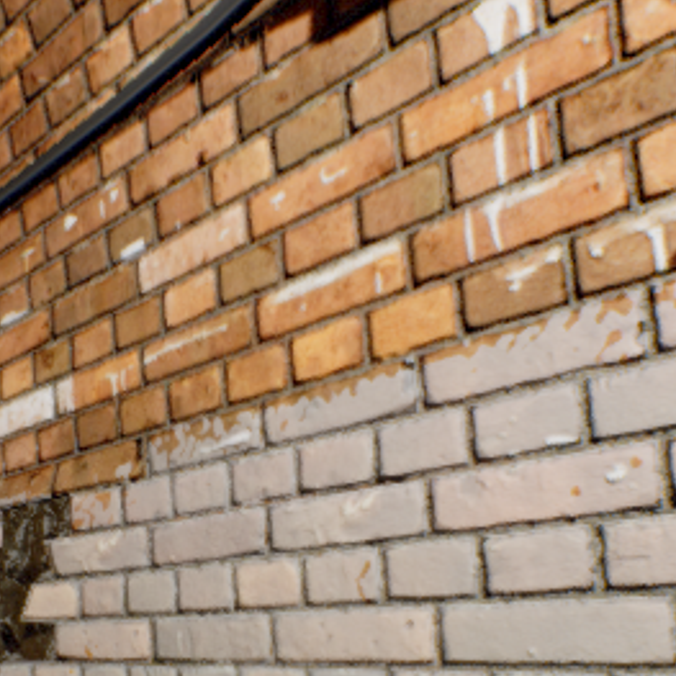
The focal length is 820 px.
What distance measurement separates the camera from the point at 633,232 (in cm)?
114

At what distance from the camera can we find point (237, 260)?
1553 millimetres

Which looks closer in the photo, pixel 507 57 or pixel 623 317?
pixel 623 317

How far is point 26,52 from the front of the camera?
201 centimetres

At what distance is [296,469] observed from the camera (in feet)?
4.51

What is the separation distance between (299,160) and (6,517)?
1096 mm

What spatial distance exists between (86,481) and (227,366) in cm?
45

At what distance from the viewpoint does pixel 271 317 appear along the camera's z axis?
1.48 m

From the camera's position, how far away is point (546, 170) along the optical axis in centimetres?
123

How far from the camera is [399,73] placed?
1.41 metres

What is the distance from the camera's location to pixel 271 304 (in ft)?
4.87

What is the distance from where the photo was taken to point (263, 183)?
155 centimetres

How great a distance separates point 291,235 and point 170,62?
1.43ft

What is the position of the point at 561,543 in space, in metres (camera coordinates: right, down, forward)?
(0.28, 0.27, 1.09)

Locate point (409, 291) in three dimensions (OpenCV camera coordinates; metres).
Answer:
(0.10, -0.06, 1.32)

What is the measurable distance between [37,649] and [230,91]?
1.23m

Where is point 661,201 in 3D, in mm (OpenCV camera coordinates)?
(370, -142, 1129)

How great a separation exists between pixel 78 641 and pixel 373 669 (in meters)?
0.75

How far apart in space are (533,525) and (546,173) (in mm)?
463
